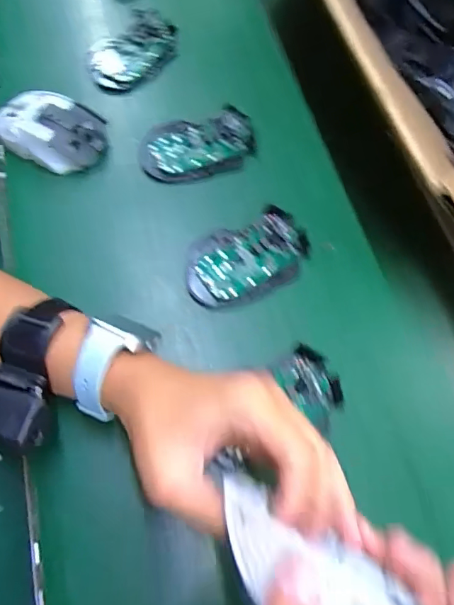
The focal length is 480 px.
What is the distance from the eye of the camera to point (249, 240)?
42.6cm

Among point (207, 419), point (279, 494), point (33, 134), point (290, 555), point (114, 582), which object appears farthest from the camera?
point (33, 134)

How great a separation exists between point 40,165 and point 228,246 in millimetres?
202

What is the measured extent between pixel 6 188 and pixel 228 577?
39.4 cm

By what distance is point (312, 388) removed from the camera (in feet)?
1.213

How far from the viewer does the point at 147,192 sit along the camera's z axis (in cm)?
46.4

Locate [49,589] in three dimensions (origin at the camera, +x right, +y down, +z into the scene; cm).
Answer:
(-12.6, 20.3, 34.5)

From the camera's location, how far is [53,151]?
441mm

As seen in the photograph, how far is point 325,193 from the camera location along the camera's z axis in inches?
18.14

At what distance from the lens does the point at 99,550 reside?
0.362 meters

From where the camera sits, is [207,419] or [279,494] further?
[207,419]

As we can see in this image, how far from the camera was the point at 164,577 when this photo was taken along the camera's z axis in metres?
0.363

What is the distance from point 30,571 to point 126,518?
0.239 feet

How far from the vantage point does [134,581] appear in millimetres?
359

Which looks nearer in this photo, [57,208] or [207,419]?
[207,419]

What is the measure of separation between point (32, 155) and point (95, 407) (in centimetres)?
26.3

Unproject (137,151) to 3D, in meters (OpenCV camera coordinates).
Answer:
(-0.088, -0.149, 0.458)

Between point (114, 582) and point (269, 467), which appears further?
point (114, 582)

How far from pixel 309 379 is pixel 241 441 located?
12.2cm

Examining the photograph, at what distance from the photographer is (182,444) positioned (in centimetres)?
27.3

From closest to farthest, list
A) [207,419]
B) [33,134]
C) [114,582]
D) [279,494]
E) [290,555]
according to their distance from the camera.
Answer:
[290,555]
[279,494]
[207,419]
[114,582]
[33,134]

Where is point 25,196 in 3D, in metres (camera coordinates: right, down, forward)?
(-0.199, -0.105, 0.459)

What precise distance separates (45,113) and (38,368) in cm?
25.4
